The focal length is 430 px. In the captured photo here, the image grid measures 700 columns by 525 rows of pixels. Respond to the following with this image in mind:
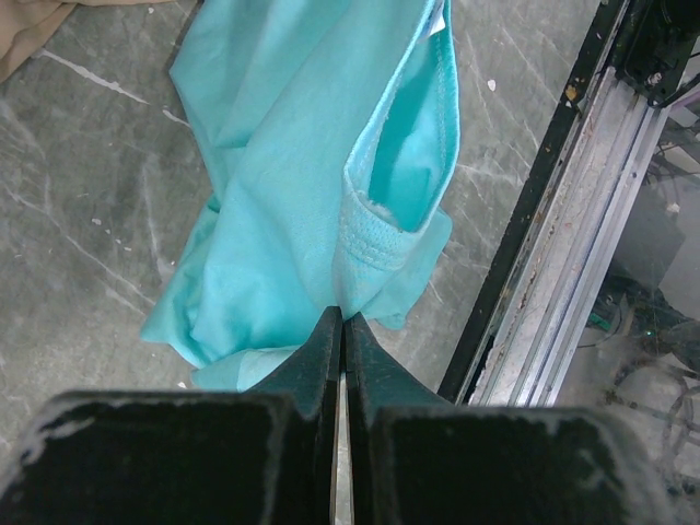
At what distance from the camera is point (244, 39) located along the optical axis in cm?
30.9

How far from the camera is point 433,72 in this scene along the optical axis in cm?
15.4

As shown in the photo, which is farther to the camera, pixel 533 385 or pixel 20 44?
pixel 533 385

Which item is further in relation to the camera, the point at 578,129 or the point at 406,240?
the point at 578,129

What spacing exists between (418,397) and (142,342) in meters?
0.31

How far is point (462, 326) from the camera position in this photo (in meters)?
0.40

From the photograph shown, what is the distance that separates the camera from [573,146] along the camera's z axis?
0.44 m

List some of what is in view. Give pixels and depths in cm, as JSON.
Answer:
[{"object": "t-shirt", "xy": [296, 164], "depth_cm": 21.1}]

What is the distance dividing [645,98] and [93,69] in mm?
532

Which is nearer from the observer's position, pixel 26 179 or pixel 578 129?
pixel 26 179

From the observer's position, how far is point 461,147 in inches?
15.81

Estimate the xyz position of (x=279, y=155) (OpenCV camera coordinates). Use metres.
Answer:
(-0.035, -0.056, 0.217)

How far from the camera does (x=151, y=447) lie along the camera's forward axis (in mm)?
32

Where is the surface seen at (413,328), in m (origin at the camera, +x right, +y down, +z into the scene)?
(0.059, 0.058, 0.391)

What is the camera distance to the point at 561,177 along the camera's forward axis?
433 mm

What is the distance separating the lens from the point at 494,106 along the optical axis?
0.41 metres

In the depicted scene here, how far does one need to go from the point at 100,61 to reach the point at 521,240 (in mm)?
402

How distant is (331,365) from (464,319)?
329mm
